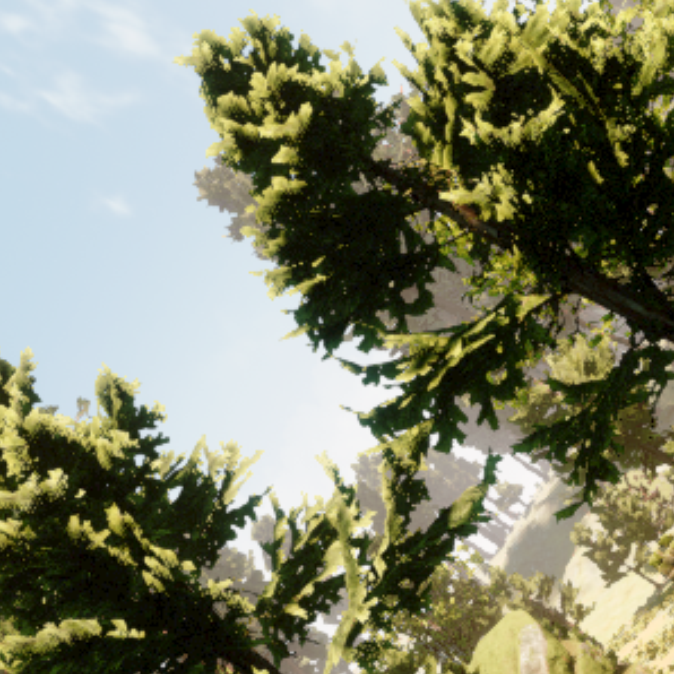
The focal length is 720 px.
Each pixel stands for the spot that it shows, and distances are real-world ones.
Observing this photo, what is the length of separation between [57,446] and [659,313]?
6607 millimetres

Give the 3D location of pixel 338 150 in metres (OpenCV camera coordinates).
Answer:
(0.00, -1.85, 7.51)

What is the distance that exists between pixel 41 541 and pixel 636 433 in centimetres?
2795

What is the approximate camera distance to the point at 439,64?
6.71 m

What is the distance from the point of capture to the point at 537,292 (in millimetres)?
6850

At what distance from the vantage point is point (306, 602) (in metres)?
10.6

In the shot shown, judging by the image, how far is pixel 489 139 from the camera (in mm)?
5164

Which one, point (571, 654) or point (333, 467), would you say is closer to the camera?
point (333, 467)

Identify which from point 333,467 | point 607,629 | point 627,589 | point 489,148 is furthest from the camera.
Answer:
point 627,589

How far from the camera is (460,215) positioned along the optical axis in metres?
7.50

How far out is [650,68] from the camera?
5.73m

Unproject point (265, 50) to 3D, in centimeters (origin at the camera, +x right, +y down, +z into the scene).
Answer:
(-83, -325, 864)

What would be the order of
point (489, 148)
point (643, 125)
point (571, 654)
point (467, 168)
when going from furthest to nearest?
point (571, 654), point (467, 168), point (643, 125), point (489, 148)

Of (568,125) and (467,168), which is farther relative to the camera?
(467,168)

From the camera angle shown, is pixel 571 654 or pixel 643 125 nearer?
pixel 643 125

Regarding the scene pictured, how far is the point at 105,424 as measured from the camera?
10017 millimetres

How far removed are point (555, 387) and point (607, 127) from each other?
4121mm

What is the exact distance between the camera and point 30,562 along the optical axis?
855 cm

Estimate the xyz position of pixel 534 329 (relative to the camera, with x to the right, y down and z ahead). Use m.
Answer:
(1.94, -0.04, 7.18)

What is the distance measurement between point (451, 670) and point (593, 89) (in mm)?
20427

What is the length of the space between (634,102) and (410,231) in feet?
8.51

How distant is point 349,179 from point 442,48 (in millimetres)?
1774

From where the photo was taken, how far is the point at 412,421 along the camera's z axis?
7.25 metres
